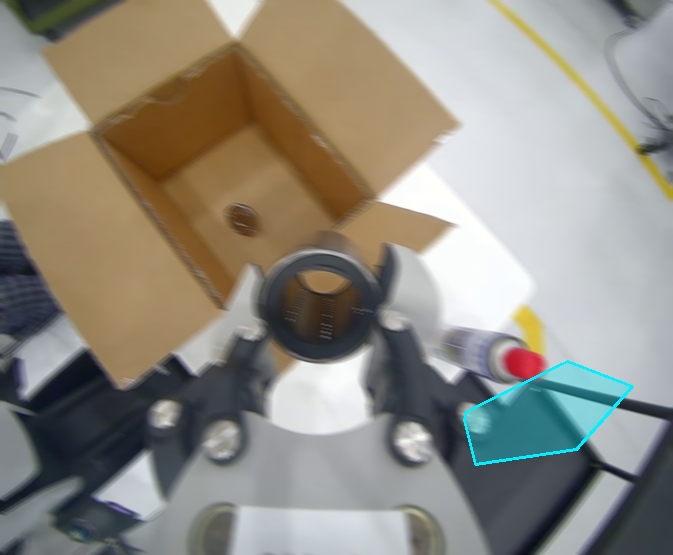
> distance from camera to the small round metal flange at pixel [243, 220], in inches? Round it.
17 in
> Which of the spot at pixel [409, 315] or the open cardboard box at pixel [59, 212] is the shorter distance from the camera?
the spot at pixel [409, 315]
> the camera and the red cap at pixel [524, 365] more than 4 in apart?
yes
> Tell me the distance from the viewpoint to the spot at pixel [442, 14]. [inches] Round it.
55 in
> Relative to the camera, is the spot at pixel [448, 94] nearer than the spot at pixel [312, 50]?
no
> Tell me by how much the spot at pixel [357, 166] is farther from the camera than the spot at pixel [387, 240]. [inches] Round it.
3 in
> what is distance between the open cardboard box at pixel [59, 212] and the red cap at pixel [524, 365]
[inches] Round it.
22 in
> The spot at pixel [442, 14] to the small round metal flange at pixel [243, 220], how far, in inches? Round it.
78 in
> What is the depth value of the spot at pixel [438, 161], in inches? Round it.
48 in
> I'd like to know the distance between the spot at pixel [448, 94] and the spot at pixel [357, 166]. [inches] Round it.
56 in
